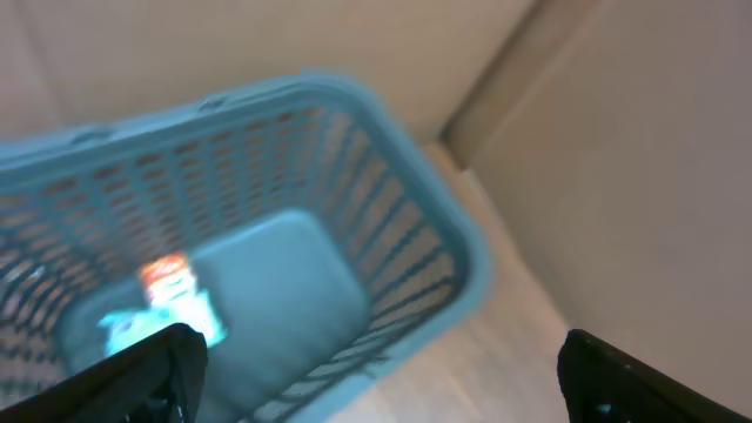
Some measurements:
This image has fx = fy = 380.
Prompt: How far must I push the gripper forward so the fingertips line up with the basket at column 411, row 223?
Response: About 12.3 in.

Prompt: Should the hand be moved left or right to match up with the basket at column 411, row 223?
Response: Right.

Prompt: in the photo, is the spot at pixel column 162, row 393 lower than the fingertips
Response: Yes.

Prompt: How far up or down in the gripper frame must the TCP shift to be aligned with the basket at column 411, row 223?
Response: 5.1 in down.

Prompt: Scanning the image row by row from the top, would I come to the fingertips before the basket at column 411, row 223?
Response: No.

